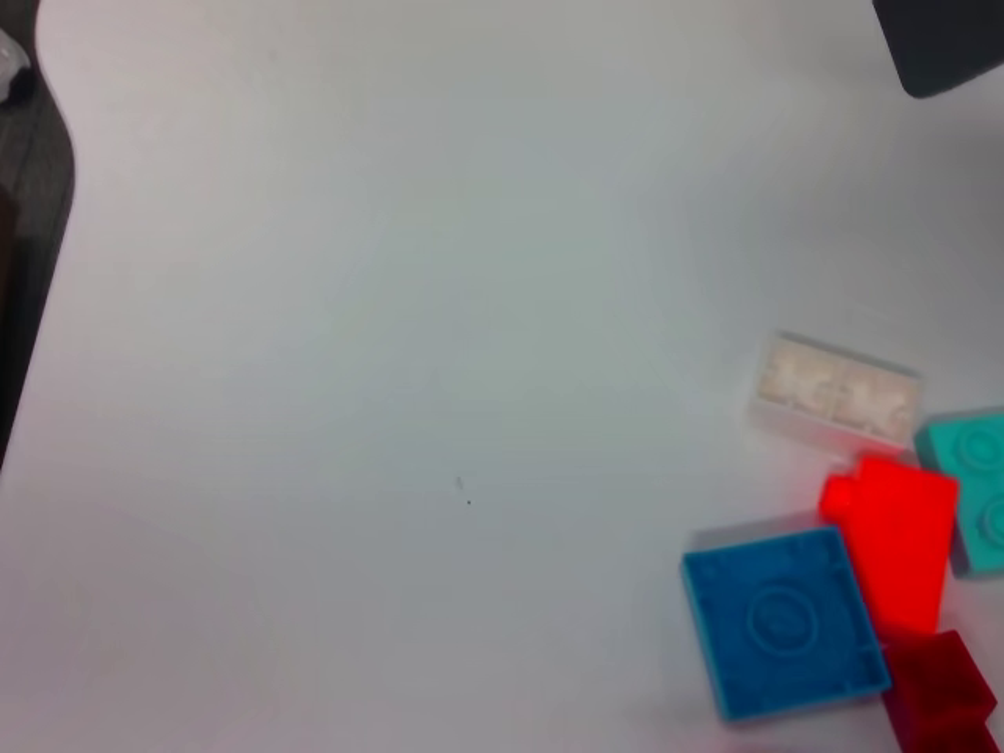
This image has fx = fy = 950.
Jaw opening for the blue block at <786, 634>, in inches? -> about 1.3 inches
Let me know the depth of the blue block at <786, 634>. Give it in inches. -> about 7.4 inches
